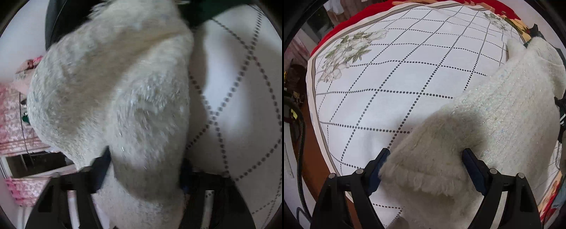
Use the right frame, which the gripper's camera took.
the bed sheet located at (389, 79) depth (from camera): 14.4 cm.
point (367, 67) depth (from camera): 14.5 cm.
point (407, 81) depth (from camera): 14.5 cm.
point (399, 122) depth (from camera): 13.5 cm.
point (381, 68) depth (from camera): 14.6 cm.
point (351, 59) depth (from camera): 14.6 cm.
